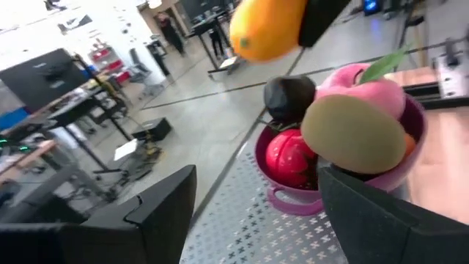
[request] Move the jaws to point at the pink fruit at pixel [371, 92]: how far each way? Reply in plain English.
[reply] 9.9 cm to the right and 2.2 cm up, then it's aligned.
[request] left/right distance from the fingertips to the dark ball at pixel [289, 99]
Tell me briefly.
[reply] My estimate is 4.3 cm to the right.
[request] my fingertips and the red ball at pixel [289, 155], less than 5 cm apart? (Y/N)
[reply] N
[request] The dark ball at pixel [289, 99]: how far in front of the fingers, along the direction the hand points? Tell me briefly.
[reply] 14.2 cm.
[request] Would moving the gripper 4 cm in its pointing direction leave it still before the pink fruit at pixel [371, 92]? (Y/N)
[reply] Y
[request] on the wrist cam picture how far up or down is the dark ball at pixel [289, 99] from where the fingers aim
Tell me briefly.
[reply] It's 0.6 cm up.
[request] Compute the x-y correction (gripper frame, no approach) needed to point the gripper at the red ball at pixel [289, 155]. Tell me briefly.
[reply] Go 3.8 cm to the right and 3.7 cm down.
